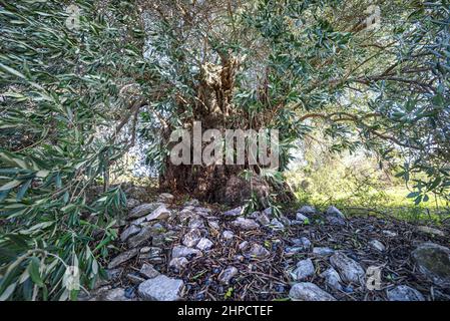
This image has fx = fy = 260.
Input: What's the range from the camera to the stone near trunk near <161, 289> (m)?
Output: about 1.47 m
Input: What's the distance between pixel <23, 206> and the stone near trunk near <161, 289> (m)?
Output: about 0.83 m
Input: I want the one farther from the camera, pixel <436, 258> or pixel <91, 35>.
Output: pixel <91, 35>
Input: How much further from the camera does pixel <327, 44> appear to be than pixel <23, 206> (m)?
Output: about 0.47 m
